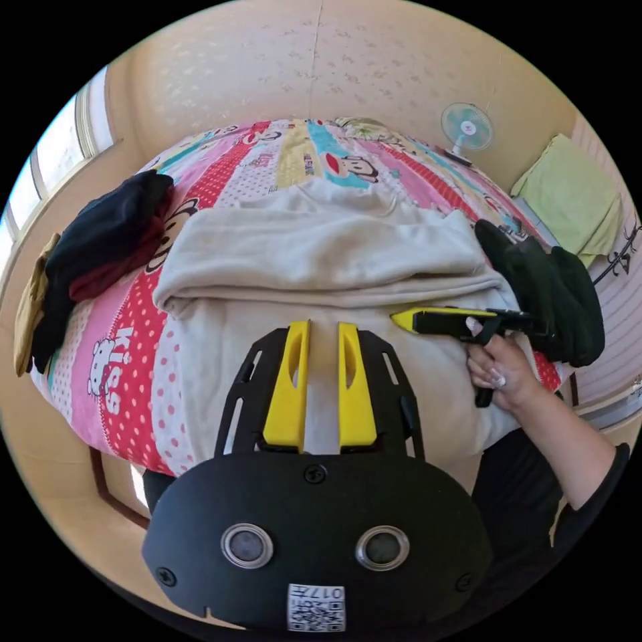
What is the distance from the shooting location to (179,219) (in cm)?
28.8

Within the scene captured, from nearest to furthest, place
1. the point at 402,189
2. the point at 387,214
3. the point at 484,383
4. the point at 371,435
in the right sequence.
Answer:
1. the point at 371,435
2. the point at 484,383
3. the point at 387,214
4. the point at 402,189

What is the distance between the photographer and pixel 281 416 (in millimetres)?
69

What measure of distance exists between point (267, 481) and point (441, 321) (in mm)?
197

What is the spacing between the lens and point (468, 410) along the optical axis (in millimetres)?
163

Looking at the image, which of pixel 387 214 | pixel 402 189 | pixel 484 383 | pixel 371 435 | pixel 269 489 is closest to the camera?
pixel 269 489

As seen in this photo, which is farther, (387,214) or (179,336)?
(387,214)

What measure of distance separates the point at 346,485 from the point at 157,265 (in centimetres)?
36.9

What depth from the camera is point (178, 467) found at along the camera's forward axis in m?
0.132

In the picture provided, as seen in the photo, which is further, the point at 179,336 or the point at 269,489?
the point at 179,336

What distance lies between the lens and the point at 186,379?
0.158 meters

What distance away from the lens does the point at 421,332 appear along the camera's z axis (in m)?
0.183

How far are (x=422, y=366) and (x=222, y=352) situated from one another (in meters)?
0.205

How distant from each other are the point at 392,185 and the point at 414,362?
1.640 ft

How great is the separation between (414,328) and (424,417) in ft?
0.299

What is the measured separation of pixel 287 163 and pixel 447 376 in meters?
0.621

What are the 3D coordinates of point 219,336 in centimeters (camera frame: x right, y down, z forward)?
(-10.4, 0.8, 17.4)

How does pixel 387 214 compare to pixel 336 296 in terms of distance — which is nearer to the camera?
pixel 336 296

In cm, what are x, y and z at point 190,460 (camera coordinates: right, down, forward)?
(-13.3, 13.4, 13.4)

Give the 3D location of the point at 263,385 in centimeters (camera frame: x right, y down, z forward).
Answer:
(-2.7, 2.6, 8.0)

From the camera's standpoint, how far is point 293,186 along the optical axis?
28.7cm

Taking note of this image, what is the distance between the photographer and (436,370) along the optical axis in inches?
7.02

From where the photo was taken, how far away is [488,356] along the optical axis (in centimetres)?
15.7
